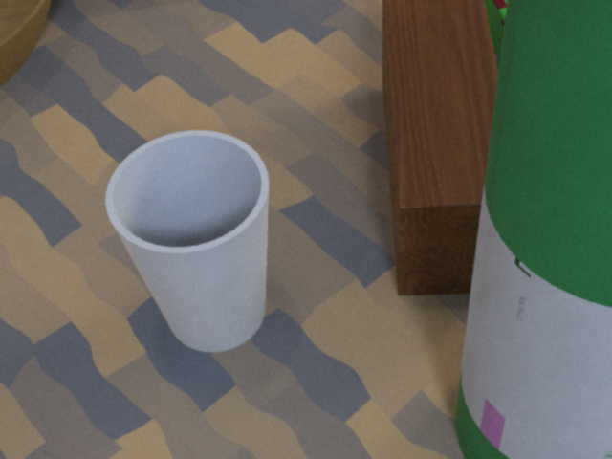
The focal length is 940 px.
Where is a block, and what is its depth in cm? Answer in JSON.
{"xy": [437, 137], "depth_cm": 43.6}
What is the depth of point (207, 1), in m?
0.622
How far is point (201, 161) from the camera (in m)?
0.424
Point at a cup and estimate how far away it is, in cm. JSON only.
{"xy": [195, 209], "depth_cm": 44.4}
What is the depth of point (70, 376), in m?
0.446
